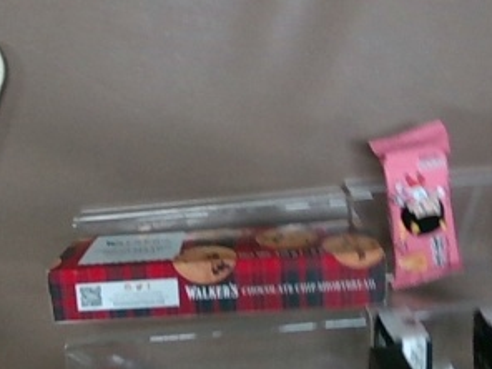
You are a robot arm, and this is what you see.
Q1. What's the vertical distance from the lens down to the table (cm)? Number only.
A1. 55.5

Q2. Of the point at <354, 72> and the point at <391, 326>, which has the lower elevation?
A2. point at <354, 72>

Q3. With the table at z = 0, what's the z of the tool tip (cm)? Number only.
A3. 40.5

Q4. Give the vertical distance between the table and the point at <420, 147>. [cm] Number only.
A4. 6.2

